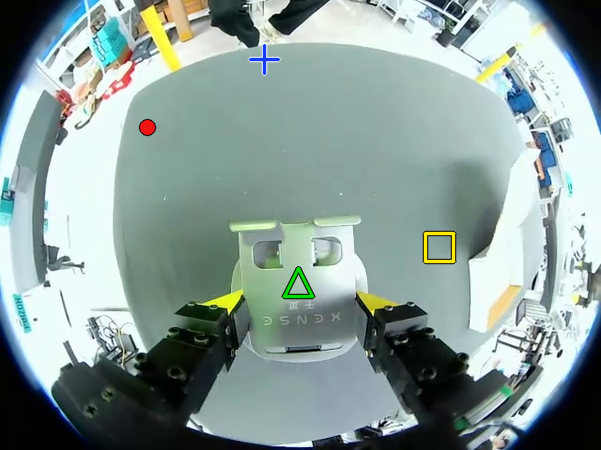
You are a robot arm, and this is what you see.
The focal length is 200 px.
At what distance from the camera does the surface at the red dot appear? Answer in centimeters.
About 20.5 centimeters.

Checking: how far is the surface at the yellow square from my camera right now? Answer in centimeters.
About 23.1 centimeters.

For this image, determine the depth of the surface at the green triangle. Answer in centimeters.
About 9.9 centimeters.

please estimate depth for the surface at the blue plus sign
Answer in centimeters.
About 23.5 centimeters.

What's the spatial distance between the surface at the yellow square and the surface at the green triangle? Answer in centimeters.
About 23.6 centimeters.

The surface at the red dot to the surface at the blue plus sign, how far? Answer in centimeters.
About 20.9 centimeters.

